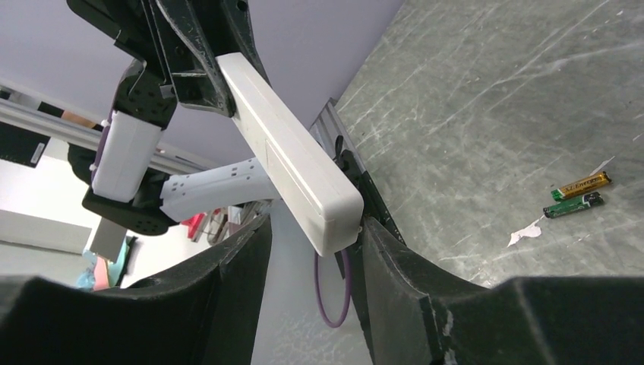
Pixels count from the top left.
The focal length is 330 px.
| side offset the gold battery at pixel (598,180) | right 229 millimeters |
| the dark battery at pixel (588,201) distance from fingertips | 254 millimeters |
| TCP lateral offset to the white scuff at pixel (531,232) | right 197 millimeters |
